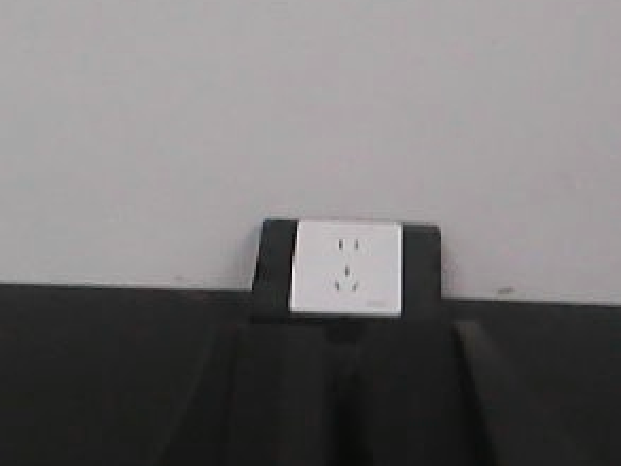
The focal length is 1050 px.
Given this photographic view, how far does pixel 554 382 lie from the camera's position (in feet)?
2.523

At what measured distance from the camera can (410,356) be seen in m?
0.111

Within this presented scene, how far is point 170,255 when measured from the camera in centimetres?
89.9

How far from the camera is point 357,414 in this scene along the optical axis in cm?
10.3

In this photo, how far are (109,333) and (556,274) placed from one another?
0.365m

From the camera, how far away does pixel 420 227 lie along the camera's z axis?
85.6cm

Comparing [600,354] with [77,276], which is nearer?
[600,354]

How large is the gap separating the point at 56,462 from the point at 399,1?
1.348ft

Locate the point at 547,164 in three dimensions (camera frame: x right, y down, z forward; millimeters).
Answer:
(191, -55, 839)

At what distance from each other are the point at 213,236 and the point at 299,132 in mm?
119

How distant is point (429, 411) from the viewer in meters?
0.101

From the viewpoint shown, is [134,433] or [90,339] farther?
[90,339]

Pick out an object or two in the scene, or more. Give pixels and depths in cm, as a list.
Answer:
- socket (348,265): 83.2 cm

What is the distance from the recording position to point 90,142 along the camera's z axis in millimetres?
866

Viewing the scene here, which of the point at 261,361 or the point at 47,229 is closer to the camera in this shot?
the point at 261,361

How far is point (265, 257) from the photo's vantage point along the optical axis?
2.786 feet

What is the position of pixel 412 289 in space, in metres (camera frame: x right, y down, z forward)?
(0.079, 0.043, 0.817)
